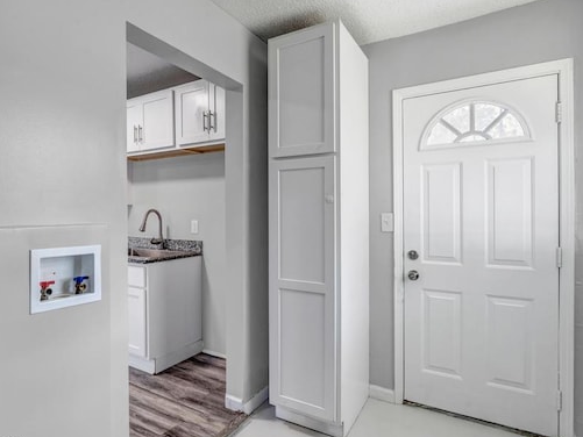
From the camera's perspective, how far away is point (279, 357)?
2189mm

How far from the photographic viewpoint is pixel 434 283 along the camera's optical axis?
7.84 ft

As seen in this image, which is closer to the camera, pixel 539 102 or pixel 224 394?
pixel 539 102

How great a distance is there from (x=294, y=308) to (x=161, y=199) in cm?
204

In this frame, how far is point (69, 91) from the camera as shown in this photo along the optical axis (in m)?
1.26

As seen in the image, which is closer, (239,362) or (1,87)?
(1,87)

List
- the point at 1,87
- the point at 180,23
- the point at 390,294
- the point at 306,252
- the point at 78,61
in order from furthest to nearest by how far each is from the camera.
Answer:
1. the point at 390,294
2. the point at 306,252
3. the point at 180,23
4. the point at 78,61
5. the point at 1,87

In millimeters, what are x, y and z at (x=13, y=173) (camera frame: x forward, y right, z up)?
(1101, -925, 149)

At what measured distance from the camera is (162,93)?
3.02m

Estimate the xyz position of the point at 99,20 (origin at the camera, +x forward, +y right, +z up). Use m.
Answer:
(1.36, -0.77, 0.80)

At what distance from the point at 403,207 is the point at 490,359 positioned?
1.07 meters

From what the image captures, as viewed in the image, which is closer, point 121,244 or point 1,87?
point 1,87

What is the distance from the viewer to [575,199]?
204cm

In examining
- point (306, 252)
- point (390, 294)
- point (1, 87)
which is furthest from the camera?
point (390, 294)

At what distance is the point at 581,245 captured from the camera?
6.67 feet

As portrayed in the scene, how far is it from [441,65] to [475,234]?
3.66 feet

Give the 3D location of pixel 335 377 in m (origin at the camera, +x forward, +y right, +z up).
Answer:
(2.01, 0.25, -0.90)

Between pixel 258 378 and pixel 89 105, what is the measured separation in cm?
198

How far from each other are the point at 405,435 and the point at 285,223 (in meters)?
1.44

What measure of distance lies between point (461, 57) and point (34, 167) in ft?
7.99

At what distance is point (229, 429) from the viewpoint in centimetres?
209

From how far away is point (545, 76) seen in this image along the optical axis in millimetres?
2103

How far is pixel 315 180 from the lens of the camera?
207 centimetres
